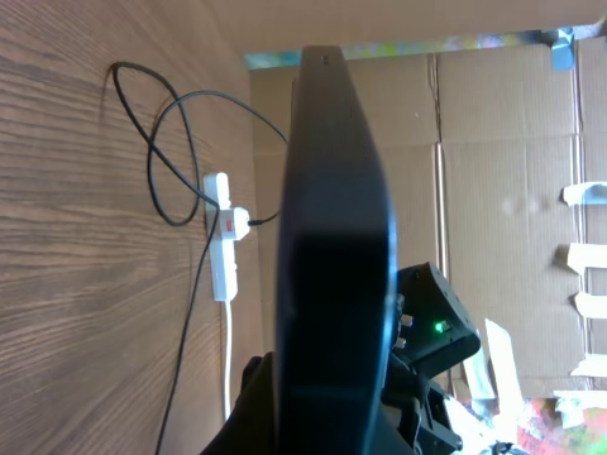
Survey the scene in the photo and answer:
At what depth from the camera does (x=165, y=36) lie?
0.522 m

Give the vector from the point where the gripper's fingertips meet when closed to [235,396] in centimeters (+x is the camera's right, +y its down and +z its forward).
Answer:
(-11.8, 26.8, 63.5)

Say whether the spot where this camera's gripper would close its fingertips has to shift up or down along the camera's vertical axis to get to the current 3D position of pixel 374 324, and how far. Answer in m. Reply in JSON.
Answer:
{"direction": "up", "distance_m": 0.022}

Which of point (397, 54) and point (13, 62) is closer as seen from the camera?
point (13, 62)

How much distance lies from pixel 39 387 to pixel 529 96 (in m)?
1.029

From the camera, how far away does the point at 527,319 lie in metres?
0.945

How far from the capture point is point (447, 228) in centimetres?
95.7

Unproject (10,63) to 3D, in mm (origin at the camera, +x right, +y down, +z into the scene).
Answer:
(-199, -111, 272)

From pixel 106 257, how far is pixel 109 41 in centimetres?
21.0

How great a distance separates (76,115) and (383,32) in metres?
0.726

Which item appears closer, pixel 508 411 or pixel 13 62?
pixel 13 62

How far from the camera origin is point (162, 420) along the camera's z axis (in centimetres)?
46.1

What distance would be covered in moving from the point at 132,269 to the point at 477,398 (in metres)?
0.876

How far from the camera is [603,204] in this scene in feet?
2.998

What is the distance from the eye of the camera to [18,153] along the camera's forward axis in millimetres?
274

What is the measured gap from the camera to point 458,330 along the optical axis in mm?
285

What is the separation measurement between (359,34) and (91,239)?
29.46 inches

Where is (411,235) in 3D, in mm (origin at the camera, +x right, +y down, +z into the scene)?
(252, 19, 966)

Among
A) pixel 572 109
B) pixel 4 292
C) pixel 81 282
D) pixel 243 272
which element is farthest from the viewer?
pixel 572 109

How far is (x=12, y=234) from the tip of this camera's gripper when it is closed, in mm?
257

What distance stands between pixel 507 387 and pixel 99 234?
0.956 meters

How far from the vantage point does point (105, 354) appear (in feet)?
1.187

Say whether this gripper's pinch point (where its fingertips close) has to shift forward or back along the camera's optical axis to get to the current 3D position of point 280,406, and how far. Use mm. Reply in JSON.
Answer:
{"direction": "back", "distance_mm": 42}

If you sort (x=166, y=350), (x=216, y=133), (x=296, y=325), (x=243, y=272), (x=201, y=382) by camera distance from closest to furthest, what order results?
(x=296, y=325)
(x=166, y=350)
(x=201, y=382)
(x=216, y=133)
(x=243, y=272)

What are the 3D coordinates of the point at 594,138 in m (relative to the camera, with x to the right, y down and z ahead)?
(0.643, -0.197, 0.913)

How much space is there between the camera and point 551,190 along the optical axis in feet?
3.041

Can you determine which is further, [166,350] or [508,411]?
[508,411]
